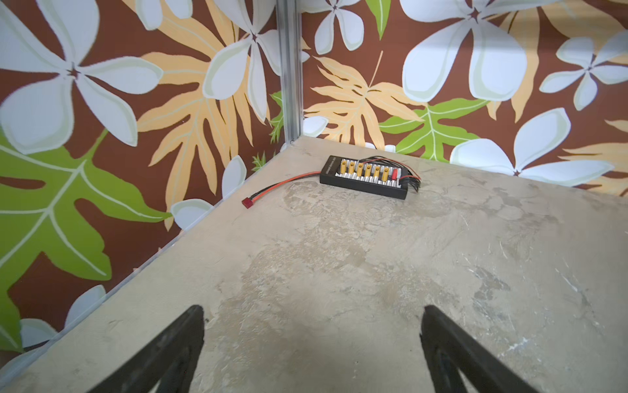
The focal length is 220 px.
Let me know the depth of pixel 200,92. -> 31.9 cm.
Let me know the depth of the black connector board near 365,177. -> 36.0 cm.
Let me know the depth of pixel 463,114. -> 41.3 cm.
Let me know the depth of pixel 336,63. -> 46.3 cm.
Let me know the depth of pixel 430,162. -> 42.8 cm.
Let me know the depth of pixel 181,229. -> 34.7 cm.
